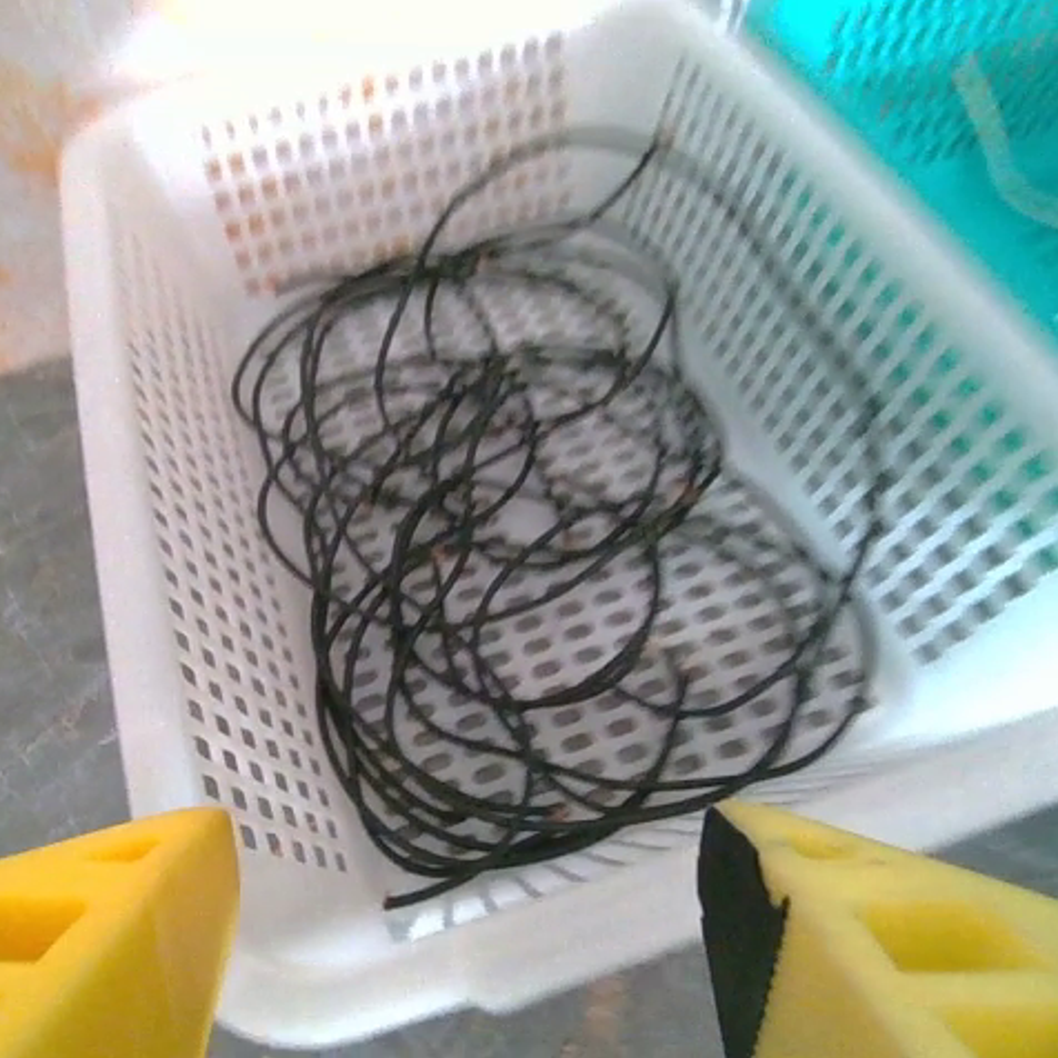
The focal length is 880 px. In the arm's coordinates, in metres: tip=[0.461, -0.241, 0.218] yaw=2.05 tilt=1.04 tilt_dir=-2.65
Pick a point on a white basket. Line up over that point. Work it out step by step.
White basket: pixel (1019, 570)
Spot straight below the gripper: (474, 972)
Gap right in the image ≈ 0.159 m
Gap up in the image ≈ 0.106 m
Image right, in the arm's axes = (cos(yaw), sin(yaw)) = (cos(2.05), sin(2.05)) = (-0.461, 0.887)
Image up, in the arm's axes = (-sin(yaw), cos(yaw)) = (-0.887, -0.461)
Move = gap right · image right + gap up · image up = 0.159 · (-0.461, 0.887) + 0.106 · (-0.887, -0.461) = (-0.167, 0.092) m
Target = tip + move = (0.461, -0.241) + (-0.167, 0.092) = (0.294, -0.149) m
Length of the move = √((-0.167)² + 0.092²) = 0.191 m
Lined up already (within 0.02 m)? 0.191 ≥ 0.02, so no
